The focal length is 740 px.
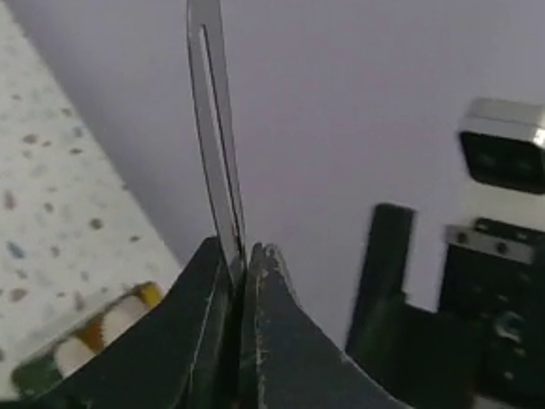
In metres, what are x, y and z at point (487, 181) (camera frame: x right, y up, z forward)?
(0.106, 0.011, 0.362)

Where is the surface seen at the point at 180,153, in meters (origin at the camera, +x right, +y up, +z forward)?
(-0.111, 0.062, 0.888)

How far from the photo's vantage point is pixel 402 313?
1.218 ft

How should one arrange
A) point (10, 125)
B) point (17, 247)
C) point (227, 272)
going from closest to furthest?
point (227, 272) → point (17, 247) → point (10, 125)

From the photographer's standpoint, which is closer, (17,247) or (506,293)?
(506,293)

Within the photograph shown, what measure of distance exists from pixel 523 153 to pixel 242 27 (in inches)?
20.85

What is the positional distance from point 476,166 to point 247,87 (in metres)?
0.51

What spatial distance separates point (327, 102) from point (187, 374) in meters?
0.75

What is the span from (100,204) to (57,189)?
0.06 meters

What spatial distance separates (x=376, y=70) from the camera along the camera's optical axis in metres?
0.79

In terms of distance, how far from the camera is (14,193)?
2.386 ft

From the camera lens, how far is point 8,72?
2.614ft

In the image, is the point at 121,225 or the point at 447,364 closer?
the point at 447,364

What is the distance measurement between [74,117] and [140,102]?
7.9 centimetres

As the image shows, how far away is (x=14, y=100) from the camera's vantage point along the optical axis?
786mm

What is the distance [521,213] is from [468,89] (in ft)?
1.44

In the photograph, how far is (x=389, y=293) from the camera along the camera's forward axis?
1.191 ft

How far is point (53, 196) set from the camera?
30.45 inches

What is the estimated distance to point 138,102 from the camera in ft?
2.88

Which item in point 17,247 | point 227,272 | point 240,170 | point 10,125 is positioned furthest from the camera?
point 240,170

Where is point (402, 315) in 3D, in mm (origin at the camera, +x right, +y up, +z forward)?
(65, -55, 372)

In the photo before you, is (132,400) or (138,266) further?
(138,266)

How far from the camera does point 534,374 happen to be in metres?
0.34
